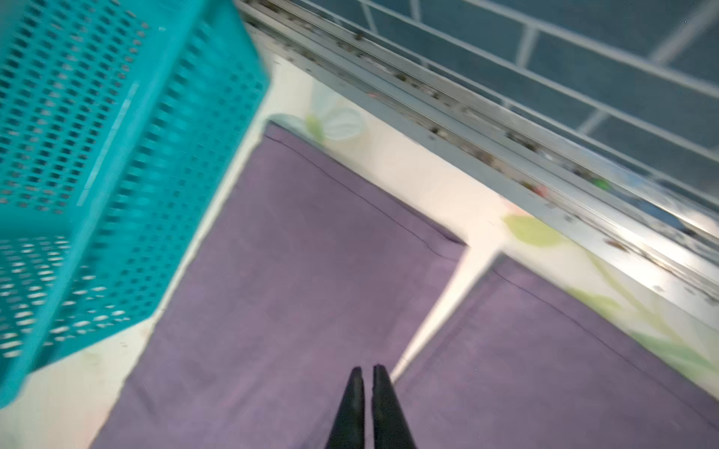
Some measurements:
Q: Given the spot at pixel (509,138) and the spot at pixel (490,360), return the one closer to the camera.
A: The spot at pixel (490,360), it seems.
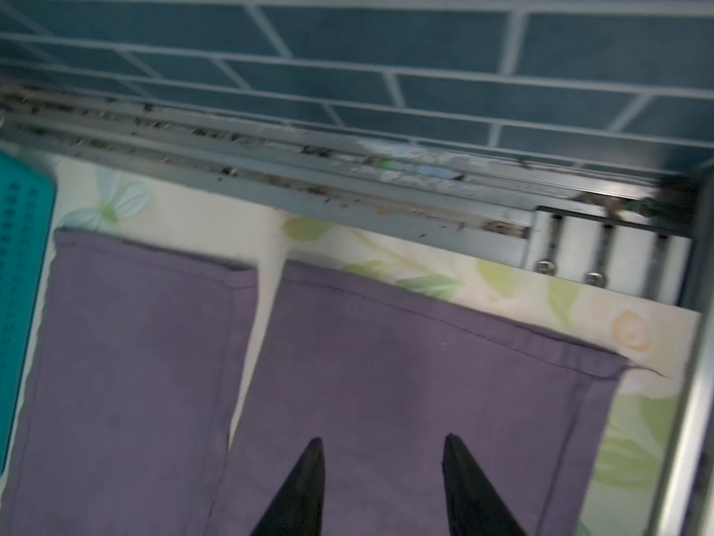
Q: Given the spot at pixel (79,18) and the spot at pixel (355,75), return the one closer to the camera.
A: The spot at pixel (355,75), it seems.
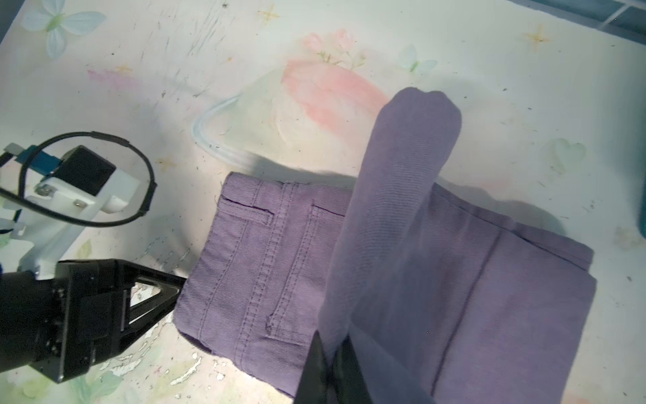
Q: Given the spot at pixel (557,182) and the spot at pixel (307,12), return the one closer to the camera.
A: The spot at pixel (557,182), it seems.
